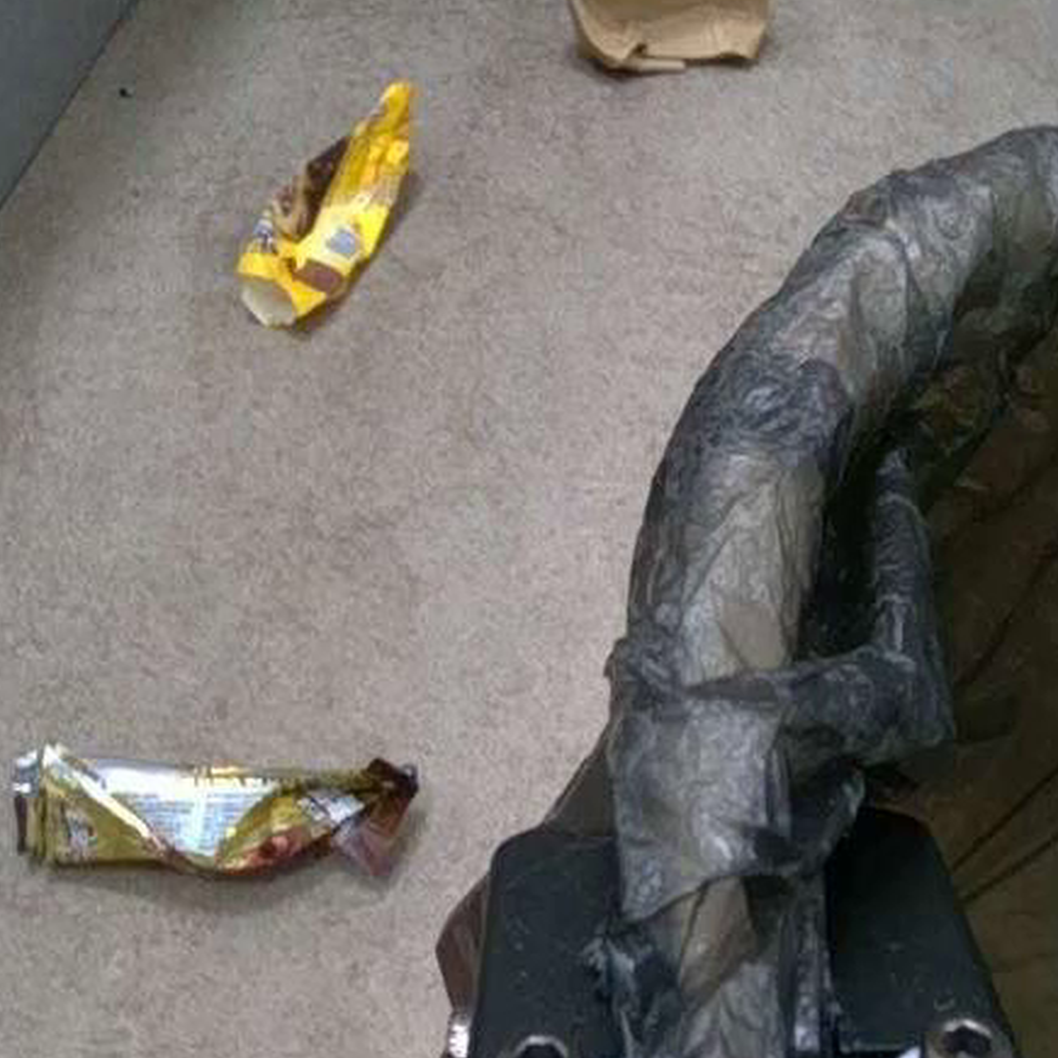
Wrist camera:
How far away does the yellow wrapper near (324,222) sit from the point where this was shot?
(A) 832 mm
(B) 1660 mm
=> A
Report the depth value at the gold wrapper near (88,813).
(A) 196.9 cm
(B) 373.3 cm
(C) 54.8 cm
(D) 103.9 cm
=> C
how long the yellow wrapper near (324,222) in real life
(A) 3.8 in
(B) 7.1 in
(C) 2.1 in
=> B
